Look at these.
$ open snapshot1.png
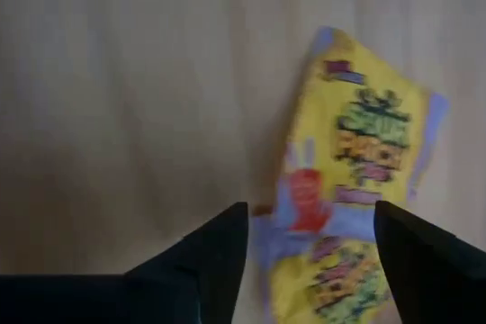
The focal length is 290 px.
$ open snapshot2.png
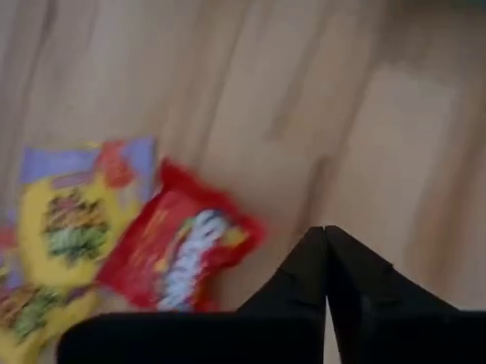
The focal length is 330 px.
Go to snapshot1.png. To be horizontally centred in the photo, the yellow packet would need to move left.
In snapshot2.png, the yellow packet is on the left.
